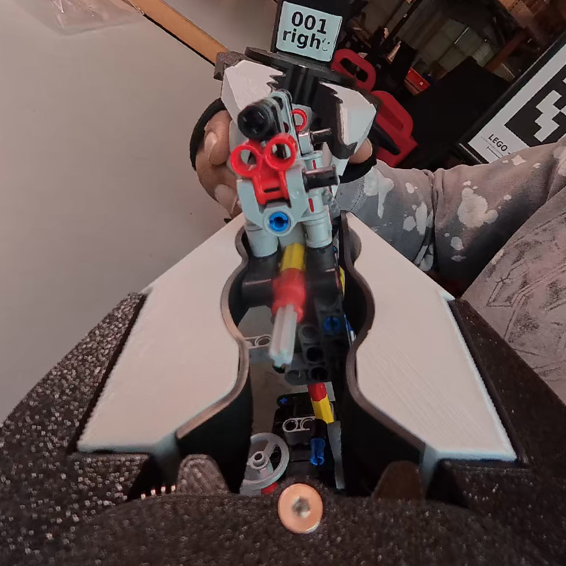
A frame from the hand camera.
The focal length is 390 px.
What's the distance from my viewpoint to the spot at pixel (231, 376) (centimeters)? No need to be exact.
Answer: Depth: 8 cm.
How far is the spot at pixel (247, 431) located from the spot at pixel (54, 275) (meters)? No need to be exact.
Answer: My estimate is 0.19 m.
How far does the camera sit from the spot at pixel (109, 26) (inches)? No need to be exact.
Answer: It's 19 in away.
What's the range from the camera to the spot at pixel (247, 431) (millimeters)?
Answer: 82 mm or so.
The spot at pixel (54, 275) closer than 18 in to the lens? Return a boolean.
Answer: true
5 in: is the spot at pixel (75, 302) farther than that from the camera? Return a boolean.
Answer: true
